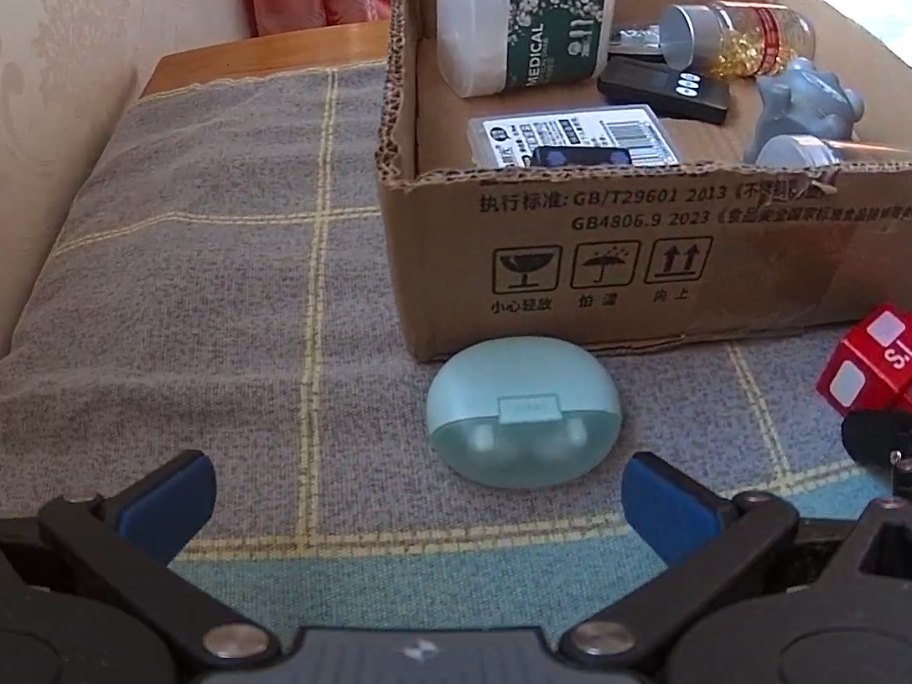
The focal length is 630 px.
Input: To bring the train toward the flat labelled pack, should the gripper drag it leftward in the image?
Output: Yes
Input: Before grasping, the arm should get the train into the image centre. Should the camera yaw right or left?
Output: Right
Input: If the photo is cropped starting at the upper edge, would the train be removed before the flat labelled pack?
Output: No
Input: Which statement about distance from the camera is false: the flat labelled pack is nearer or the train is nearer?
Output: The flat labelled pack is nearer
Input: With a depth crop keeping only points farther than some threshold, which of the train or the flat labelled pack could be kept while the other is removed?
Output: The flat labelled pack
